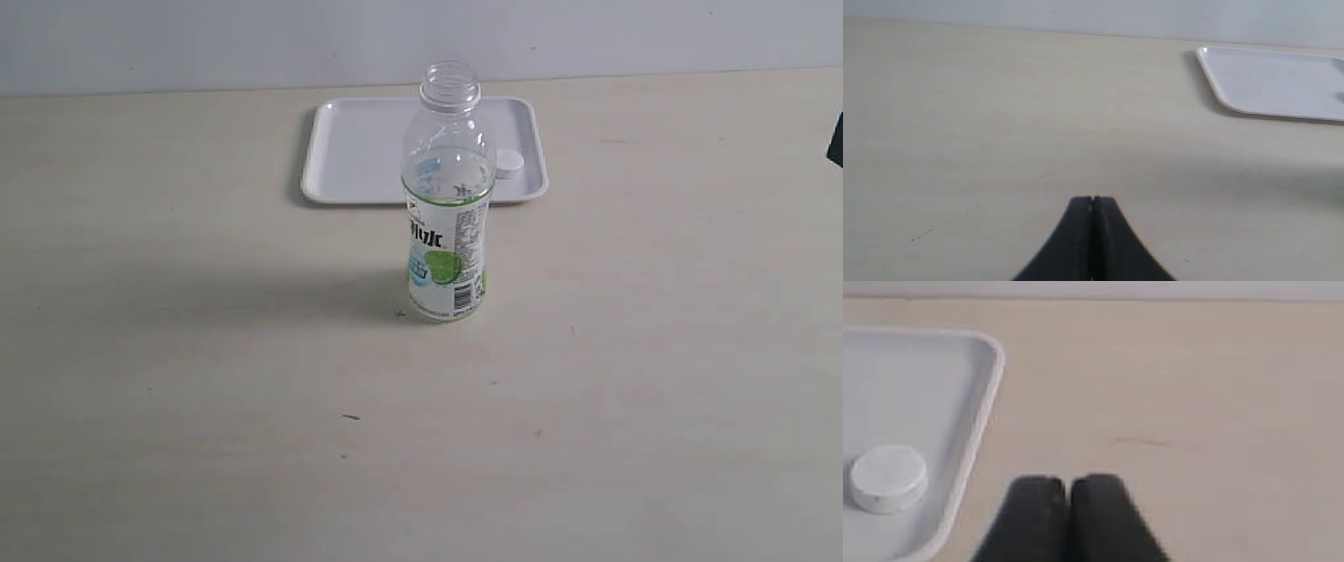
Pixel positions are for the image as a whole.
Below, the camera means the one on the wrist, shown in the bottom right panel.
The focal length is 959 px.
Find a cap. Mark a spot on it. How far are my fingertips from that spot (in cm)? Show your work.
Where the fingertips would meet: at (1070, 550), depth ≈ 12.0 cm
Cap: at (890, 478), depth ≈ 50.3 cm
Forward = object depth - fingertip depth = 50.3 - 12.0 = 38.3 cm
Right of the fingertips ≈ -8.9 cm
Down from the fingertips ≈ 7.0 cm
Straight-line distance = sqrt(forward^2 + right^2 + down^2) = sqrt(38.3^2 + (-8.9)^2 + 7.0^2) = 39.9 cm
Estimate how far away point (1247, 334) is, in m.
0.612
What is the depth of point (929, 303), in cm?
66.6
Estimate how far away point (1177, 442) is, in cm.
53.2
